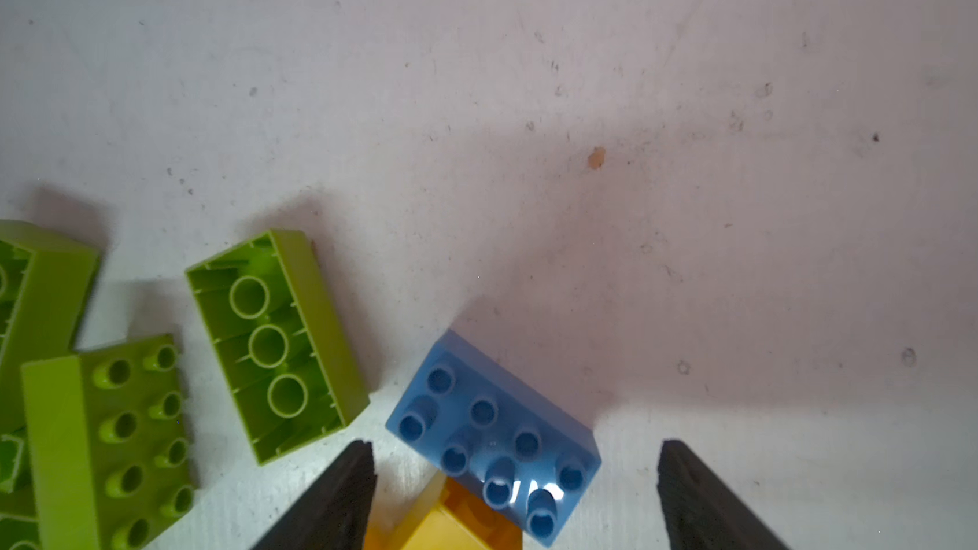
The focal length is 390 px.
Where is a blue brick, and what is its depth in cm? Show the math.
Location: (496, 440)
Edge pixels: (414, 376), (581, 498)
Apparent size = √((581 - 414)² + (498 - 376)²) = 207 px
Physical size ≈ 6.4 cm
Distance = focal length × physical size / apparent size = 390 × 6.4 / 207 = 12.1 cm
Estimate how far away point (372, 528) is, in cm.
14.5
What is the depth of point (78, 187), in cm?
14.8
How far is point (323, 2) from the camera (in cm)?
14.5
